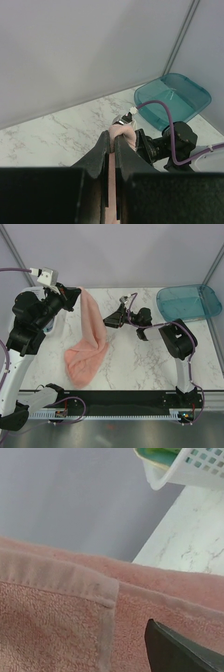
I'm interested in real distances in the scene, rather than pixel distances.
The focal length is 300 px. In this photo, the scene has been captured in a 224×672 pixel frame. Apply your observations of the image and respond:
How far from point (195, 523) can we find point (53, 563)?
1.311 ft

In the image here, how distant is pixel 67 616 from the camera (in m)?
0.145

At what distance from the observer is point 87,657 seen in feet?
0.489

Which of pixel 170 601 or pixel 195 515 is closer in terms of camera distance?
pixel 170 601

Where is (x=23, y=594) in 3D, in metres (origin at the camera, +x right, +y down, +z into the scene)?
(-0.043, 0.016, 0.141)

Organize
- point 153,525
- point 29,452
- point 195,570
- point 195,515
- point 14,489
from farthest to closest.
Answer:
point 153,525, point 14,489, point 29,452, point 195,515, point 195,570

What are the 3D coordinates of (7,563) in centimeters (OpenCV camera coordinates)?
(-5.0, 0.1, 14.1)

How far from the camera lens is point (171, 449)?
19.42 inches

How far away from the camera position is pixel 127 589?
6.54 inches

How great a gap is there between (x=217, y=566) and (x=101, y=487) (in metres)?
0.347

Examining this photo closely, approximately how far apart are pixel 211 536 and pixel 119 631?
31.9cm

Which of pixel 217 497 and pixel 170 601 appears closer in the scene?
pixel 170 601

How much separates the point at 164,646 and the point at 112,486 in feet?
1.892

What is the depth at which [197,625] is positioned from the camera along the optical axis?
0.168 metres

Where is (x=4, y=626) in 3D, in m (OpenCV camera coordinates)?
(-0.053, 0.033, 0.143)

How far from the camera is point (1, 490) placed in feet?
2.175

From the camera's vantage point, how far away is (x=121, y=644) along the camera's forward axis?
16.5 cm

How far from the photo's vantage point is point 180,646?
0.110m

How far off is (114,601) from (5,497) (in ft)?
1.967

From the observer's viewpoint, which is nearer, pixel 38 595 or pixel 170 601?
pixel 38 595

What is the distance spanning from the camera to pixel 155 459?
0.474 metres

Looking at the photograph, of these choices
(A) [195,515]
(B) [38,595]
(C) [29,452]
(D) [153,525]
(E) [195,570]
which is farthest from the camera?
(D) [153,525]

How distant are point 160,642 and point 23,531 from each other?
2.121 feet
